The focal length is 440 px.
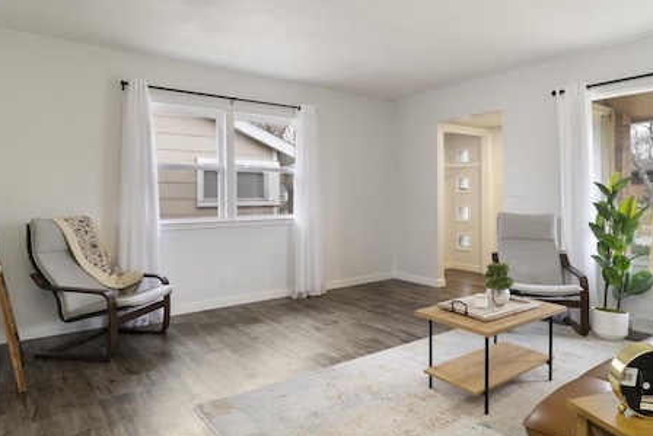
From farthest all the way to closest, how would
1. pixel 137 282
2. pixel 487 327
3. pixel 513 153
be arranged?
1. pixel 513 153
2. pixel 137 282
3. pixel 487 327

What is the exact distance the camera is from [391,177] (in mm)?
6311

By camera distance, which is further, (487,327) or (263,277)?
(263,277)

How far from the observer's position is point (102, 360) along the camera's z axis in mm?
3397

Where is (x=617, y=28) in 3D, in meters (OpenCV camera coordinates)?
(2.39, -1.56, 3.38)

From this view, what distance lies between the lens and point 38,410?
8.81 ft

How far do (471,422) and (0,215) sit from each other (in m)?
3.85

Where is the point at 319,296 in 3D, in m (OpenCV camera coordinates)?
(-0.06, 0.92, 5.31)

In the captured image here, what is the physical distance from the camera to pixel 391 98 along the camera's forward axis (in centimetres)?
607

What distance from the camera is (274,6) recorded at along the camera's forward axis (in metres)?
3.11

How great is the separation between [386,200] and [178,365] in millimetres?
3774

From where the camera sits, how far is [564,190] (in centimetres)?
411

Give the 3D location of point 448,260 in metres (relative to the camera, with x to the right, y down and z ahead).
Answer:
(2.05, 0.69, 7.29)

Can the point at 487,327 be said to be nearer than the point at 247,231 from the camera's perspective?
Yes

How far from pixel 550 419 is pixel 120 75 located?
432cm

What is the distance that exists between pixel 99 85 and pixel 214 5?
1669 millimetres

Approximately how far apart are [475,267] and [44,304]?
555 cm

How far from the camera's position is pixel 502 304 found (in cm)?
272

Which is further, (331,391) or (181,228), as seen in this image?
(181,228)

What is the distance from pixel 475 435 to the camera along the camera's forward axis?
2233mm

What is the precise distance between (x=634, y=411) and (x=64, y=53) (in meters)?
4.63

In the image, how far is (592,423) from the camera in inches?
51.8

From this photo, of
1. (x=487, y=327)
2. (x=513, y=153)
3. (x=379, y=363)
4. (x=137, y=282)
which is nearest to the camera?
(x=487, y=327)
